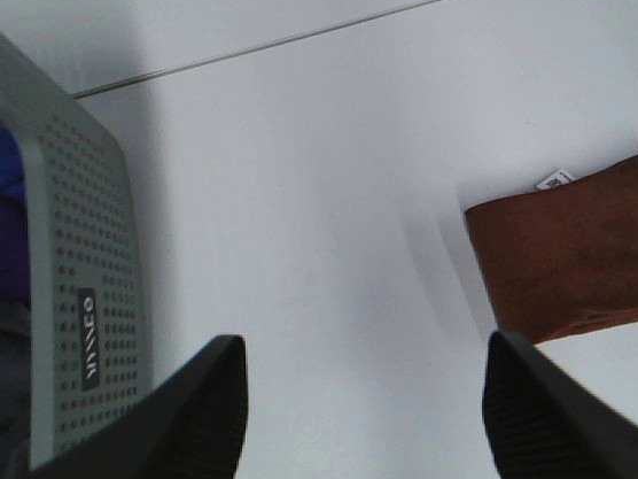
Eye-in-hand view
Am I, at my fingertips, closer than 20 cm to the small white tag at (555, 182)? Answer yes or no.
no

